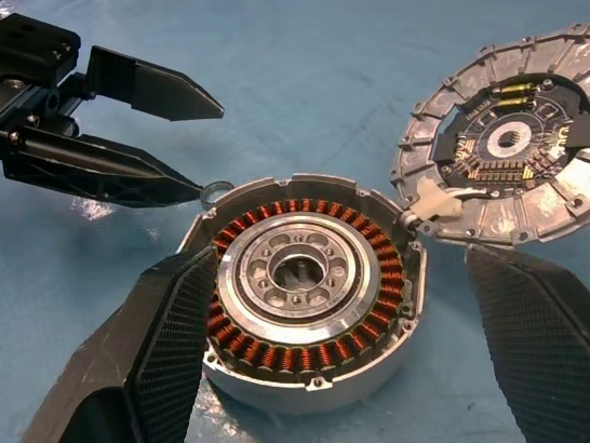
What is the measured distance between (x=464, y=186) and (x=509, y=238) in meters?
0.032

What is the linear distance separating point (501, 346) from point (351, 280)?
7.0 cm

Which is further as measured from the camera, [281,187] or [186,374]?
[281,187]

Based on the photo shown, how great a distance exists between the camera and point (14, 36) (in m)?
0.195

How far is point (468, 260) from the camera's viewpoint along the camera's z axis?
103mm

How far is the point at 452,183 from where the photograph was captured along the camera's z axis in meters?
0.169

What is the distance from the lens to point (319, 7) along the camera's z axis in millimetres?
400

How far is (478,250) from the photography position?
9.9 centimetres

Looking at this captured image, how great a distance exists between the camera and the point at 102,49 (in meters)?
0.226

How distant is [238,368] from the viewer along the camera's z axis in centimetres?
14.5

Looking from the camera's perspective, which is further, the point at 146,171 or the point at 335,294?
the point at 146,171

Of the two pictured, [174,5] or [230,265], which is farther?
[174,5]

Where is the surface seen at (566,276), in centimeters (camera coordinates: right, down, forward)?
(4.9, 1.0, 7.7)

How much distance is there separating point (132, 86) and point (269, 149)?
3.33 inches

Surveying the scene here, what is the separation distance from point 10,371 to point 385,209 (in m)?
0.168

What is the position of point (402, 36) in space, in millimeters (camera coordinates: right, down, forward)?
(88, -152, 348)

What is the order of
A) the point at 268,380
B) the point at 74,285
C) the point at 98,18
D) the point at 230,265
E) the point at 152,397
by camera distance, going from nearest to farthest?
the point at 152,397 < the point at 268,380 < the point at 230,265 < the point at 74,285 < the point at 98,18

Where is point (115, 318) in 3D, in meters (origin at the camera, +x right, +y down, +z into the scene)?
(-0.030, 0.016, 0.071)

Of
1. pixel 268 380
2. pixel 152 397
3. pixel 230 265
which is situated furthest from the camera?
pixel 230 265

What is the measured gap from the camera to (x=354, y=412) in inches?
6.02

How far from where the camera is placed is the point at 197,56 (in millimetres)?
352

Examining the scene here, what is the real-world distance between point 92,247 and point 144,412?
6.79 inches

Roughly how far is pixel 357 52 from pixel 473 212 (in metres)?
0.224
